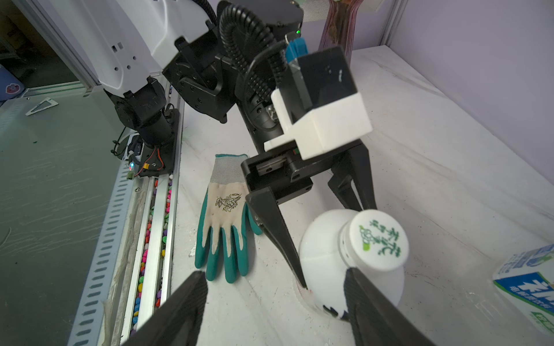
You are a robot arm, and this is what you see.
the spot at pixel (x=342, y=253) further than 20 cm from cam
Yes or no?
no
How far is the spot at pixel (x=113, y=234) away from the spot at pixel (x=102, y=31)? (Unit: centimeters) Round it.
31
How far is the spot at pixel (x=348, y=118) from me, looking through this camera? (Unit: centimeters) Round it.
9
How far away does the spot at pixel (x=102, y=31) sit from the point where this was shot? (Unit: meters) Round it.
0.28
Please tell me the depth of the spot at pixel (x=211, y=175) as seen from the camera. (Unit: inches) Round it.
16
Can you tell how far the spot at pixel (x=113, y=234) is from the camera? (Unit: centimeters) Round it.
35
